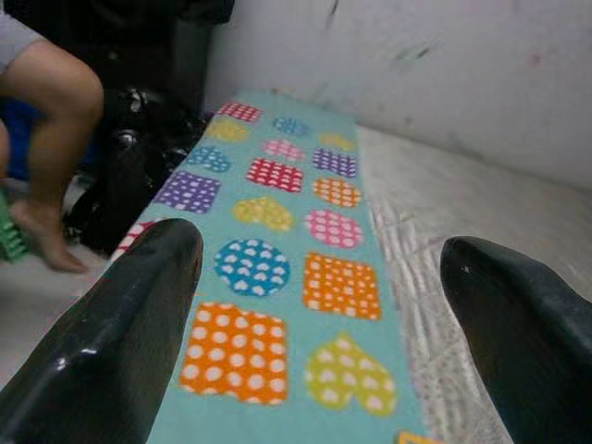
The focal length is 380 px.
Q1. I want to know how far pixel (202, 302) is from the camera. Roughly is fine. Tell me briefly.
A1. Pixel (202, 302) sits about 51 cm away.

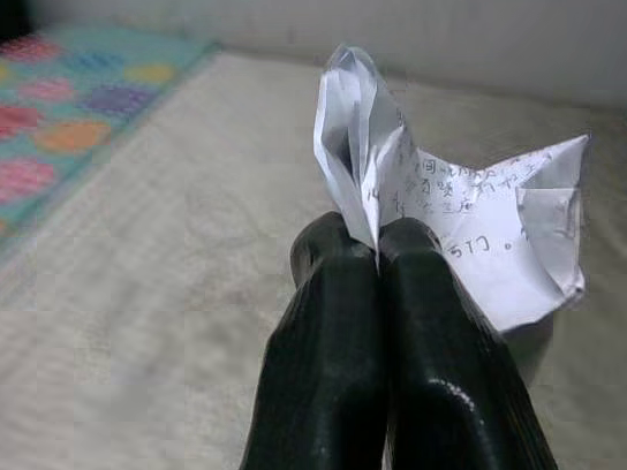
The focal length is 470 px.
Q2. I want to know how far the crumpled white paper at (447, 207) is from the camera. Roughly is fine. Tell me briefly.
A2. The crumpled white paper at (447, 207) sits about 13 cm away.

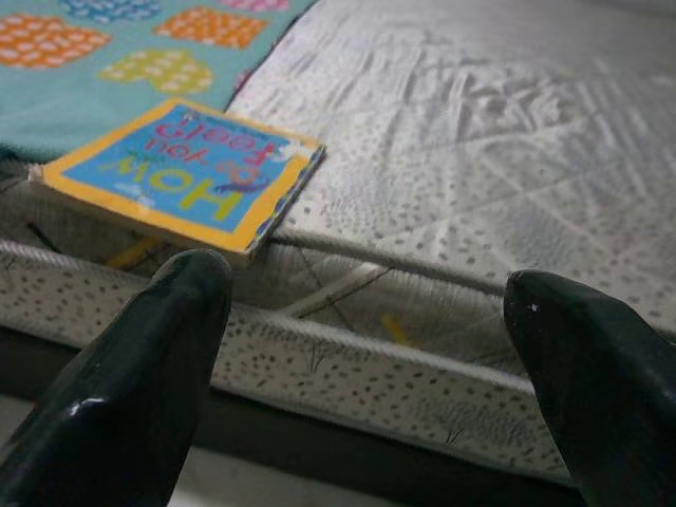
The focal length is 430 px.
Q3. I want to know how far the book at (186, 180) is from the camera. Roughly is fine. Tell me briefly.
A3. The book at (186, 180) sits about 32 cm away.

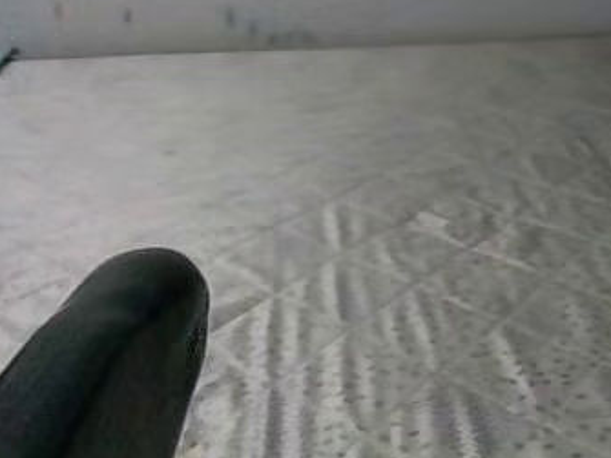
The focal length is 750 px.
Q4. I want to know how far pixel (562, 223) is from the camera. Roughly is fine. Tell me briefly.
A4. Pixel (562, 223) sits about 78 cm away.

